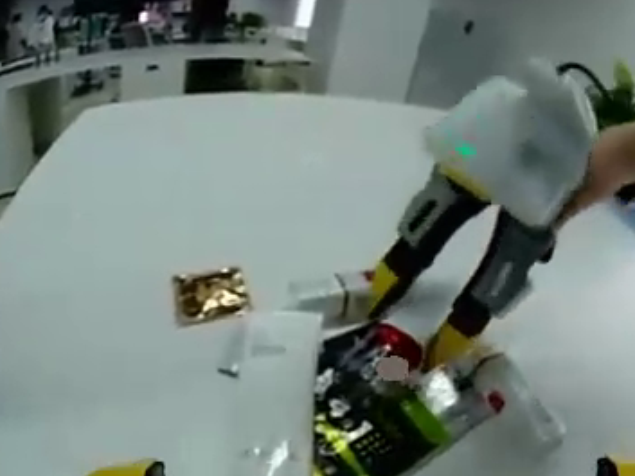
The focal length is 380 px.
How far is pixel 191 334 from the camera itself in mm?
274

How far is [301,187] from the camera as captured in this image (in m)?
0.52

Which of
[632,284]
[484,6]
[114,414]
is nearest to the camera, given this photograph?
[114,414]

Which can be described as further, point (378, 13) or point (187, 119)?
point (378, 13)

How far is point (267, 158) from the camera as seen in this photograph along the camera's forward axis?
1.954ft

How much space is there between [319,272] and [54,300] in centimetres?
25.5

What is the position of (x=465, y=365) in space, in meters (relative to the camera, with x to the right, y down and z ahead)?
(0.115, 0.098, 0.270)

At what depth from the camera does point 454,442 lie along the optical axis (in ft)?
0.70

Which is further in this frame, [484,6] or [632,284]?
[484,6]

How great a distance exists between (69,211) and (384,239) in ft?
1.30

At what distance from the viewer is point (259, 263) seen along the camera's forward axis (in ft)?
1.18

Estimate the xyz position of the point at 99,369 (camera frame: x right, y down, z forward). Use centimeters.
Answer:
(-16.2, 8.6, 23.4)

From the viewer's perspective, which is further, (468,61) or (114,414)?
(468,61)

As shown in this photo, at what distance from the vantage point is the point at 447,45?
2.96m

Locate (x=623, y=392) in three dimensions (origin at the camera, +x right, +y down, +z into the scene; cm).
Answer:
(29.1, 13.7, 25.5)

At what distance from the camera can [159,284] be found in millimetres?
318

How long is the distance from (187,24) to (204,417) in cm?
421.7

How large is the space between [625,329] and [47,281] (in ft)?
2.09

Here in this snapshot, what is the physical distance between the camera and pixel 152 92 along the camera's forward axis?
6.538 feet

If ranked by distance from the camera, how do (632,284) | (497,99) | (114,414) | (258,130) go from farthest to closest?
1. (258,130)
2. (632,284)
3. (114,414)
4. (497,99)

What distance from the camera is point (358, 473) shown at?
190mm

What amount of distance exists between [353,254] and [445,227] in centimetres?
15.9

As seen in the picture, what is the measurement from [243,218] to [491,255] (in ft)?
0.95
